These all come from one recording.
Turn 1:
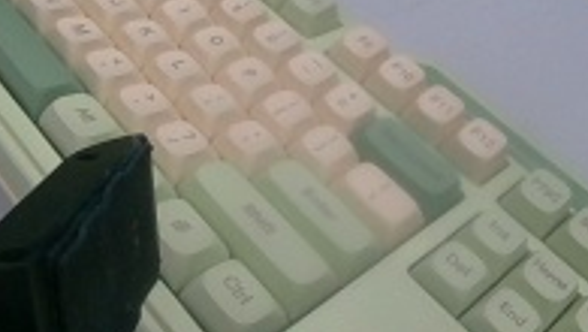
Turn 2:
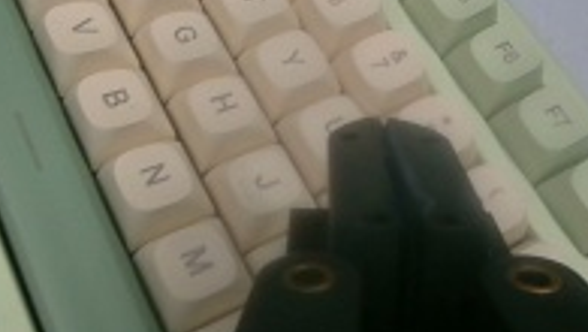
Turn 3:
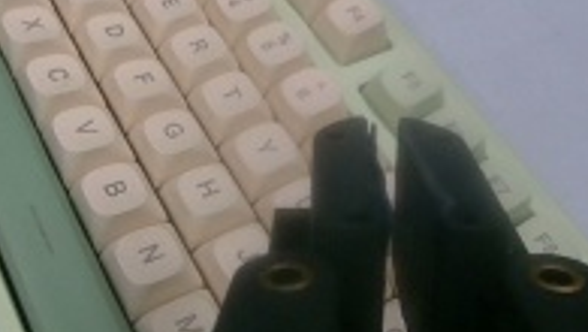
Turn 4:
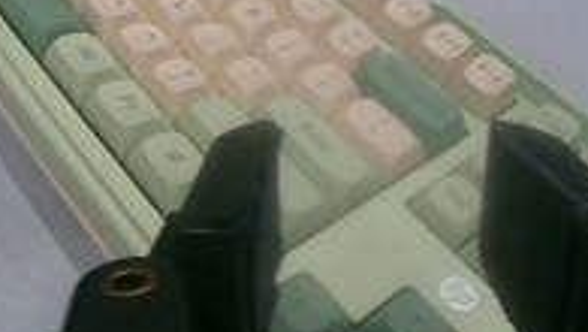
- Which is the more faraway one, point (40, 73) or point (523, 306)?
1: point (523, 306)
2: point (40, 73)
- 2: point (40, 73)
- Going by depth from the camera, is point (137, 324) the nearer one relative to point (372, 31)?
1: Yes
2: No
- 1: Yes
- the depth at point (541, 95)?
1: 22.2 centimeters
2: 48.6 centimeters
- 1: 22.2 centimeters
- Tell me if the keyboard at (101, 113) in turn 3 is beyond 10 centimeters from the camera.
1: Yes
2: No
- 1: Yes
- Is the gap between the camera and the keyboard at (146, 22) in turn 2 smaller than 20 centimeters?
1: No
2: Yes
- 2: Yes
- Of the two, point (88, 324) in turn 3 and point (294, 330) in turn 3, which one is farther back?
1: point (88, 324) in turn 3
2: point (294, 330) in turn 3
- 1: point (88, 324) in turn 3
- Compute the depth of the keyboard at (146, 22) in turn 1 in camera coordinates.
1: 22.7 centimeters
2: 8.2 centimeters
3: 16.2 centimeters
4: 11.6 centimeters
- 1: 22.7 centimeters
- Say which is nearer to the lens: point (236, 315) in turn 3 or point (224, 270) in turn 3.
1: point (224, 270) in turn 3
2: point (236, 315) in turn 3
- 2: point (236, 315) in turn 3
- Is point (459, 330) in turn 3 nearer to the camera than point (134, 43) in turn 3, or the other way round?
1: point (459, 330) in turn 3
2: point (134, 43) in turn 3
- 1: point (459, 330) in turn 3
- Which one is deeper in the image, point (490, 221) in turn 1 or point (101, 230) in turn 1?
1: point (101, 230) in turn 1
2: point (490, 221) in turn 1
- 2: point (490, 221) in turn 1
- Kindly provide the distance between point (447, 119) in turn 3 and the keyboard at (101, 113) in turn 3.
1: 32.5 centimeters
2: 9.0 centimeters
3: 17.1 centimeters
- 2: 9.0 centimeters
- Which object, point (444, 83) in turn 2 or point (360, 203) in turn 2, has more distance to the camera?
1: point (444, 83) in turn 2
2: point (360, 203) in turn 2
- 1: point (444, 83) in turn 2
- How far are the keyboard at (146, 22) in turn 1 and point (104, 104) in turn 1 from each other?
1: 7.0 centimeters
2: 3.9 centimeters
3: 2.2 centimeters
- 2: 3.9 centimeters
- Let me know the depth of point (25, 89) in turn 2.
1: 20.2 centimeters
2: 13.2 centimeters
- 2: 13.2 centimeters
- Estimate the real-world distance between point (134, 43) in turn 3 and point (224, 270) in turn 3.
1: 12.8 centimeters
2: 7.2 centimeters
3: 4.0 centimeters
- 2: 7.2 centimeters
